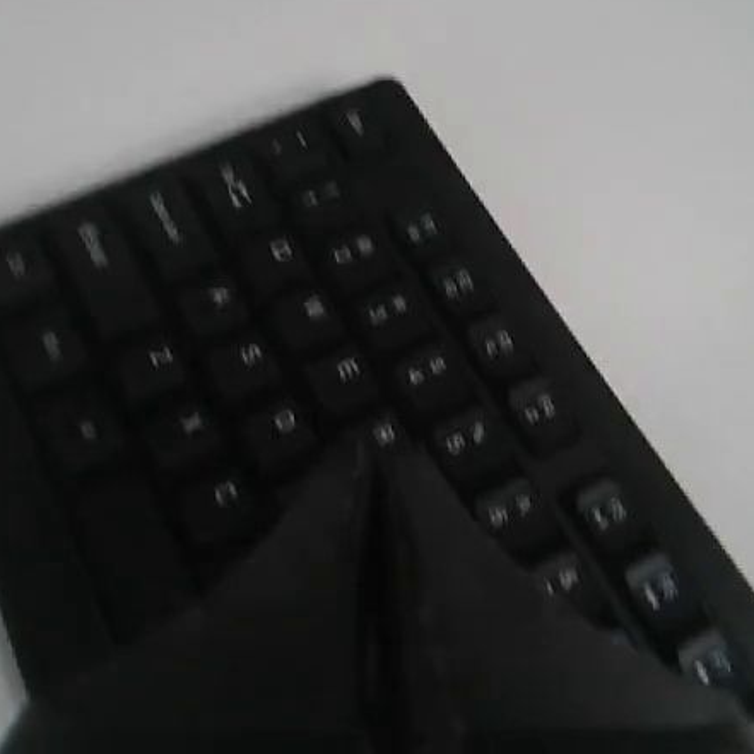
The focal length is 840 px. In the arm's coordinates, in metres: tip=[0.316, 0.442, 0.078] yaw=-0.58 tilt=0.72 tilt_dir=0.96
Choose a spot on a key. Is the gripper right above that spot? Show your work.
Key: at (111, 288)
Going straight down, the gripper lands at: (350, 578)
Gap right in the image ≈ -0.060 m
Gap up in the image ≈ 0.066 m
Image right, in the arm's axes = (cos(yaw), sin(yaw)) = (cos(-0.58), sin(-0.58)) = (0.836, -0.548)
Image up, in the arm's axes = (-sin(yaw), cos(yaw)) = (0.548, 0.836)
Move = gap right × image right + gap up × image up = -0.060 × (0.836, -0.548) + 0.066 × (0.548, 0.836) = (-0.014, 0.088) m
Goal = tip + move = (0.316, 0.442) + (-0.014, 0.088) = (0.302, 0.530) m
Distance to move = √((-0.014)² + 0.088²) = 0.089 m
Lined up (within 0.02 m)? 0.089 ≥ 0.02, so no
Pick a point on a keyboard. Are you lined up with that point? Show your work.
Keyboard: at (153, 347)
Going straight down, the gripper lands at: (350, 578)
Gap right in the image ≈ -0.048 m
Gap up in the image ≈ 0.051 m
Image right, in the arm's axes = (cos(yaw), sin(yaw)) = (cos(-0.58), sin(-0.58)) = (0.836, -0.548)
Image up, in the arm's axes = (-sin(yaw), cos(yaw)) = (0.548, 0.836)
Move = gap right × image right + gap up × image up = -0.048 × (0.836, -0.548) + 0.051 × (0.548, 0.836) = (-0.012, 0.069) m
Goal = tip + move = (0.316, 0.442) + (-0.012, 0.069) = (0.304, 0.511) m
Distance to move = √((-0.012)² + 0.069²) = 0.070 m
Lined up (within 0.02 m)? 0.070 ≥ 0.02, so no
